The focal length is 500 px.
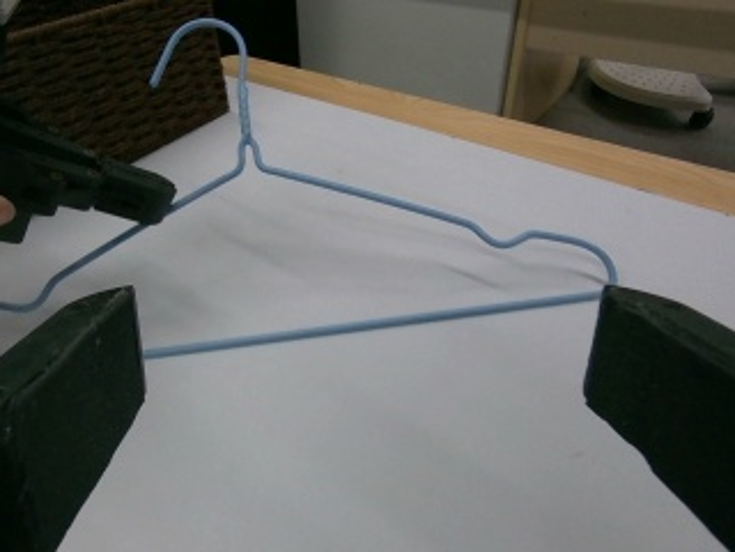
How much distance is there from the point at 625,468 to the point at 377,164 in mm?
274

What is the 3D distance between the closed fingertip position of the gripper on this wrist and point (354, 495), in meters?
0.131

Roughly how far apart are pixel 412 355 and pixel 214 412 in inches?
4.13

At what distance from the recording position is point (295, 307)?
0.960 ft

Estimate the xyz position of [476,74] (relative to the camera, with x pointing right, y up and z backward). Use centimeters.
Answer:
(31.0, 58.0, -147.3)

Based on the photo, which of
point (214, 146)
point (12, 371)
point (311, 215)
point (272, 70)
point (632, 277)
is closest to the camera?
point (12, 371)

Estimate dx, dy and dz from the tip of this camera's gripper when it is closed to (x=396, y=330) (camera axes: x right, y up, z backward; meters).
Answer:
(0.018, -0.023, -0.166)

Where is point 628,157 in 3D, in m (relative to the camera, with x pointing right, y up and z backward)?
(0.216, 0.099, -0.438)

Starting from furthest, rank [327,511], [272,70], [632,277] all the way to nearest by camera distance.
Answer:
[272,70], [632,277], [327,511]

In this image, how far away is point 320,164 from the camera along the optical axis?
0.412 m

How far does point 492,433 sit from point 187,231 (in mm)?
244

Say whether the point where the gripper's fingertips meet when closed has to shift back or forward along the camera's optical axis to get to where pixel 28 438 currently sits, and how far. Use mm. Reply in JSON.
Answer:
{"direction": "back", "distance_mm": 56}

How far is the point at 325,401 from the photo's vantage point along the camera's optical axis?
0.807 feet

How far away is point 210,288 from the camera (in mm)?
306

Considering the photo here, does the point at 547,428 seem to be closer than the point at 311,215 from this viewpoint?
Yes

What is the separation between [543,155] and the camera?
0.445 m

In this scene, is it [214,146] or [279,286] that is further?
[214,146]

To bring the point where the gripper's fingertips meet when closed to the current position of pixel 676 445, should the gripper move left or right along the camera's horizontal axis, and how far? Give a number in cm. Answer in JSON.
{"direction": "right", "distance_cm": 5.0}

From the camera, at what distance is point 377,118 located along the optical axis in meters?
0.468

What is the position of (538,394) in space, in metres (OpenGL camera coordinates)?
(0.081, -0.057, -0.248)

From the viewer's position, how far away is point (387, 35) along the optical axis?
1555mm

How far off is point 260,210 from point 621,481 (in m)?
0.273

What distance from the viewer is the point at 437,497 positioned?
0.211 meters

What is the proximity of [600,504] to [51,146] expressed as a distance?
0.293 m

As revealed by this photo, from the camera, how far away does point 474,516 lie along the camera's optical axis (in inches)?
8.09

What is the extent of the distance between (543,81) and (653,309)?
1.711 meters

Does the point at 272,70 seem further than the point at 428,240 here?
Yes
